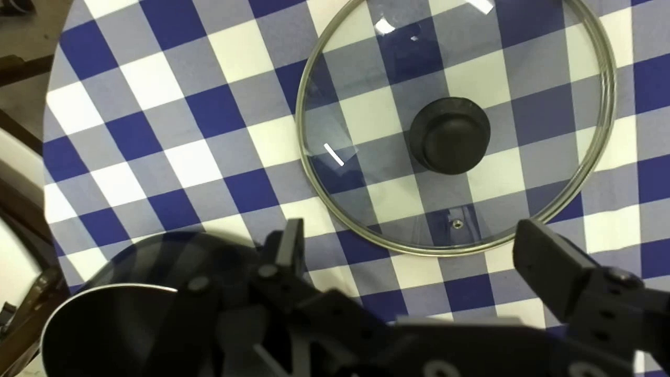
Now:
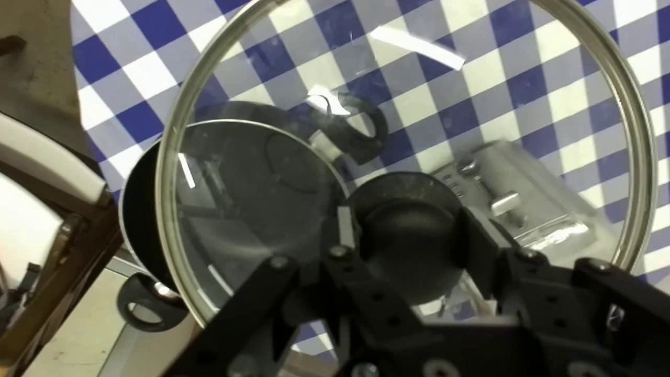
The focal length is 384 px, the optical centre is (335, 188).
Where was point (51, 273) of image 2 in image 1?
[25, 316]
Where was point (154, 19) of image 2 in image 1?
[130, 132]
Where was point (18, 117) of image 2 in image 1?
hidden
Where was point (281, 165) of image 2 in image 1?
out of view
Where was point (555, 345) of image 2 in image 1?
on the gripper
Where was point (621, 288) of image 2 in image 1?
on the gripper
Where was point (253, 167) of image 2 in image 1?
out of view
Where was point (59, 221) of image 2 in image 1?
[37, 272]
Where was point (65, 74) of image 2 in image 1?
hidden
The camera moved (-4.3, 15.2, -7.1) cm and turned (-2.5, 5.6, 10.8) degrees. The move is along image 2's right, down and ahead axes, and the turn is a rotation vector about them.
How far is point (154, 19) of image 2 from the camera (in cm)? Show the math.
Same point in image 1: (130, 132)
Lens distortion: small
With the camera's turn undone = (130, 132) rotated by (2.5, -5.6, -10.8) degrees = (69, 157)
Shift in y = 157 - 19 = 138 px
Pixels from centre = 157 - 188 = -31 px
Depth = (focal length * move down - pixels from centre * move ahead) / shift = (384 * 15.2 - (-31) * (-7.1)) / 138 = (5836.8 - 220.1) / 138 = 5616.7 / 138 = 40.7 cm
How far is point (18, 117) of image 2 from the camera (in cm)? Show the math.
Same point in image 1: hidden, so can't triangulate
Depth by eye ≈ 117.9 cm
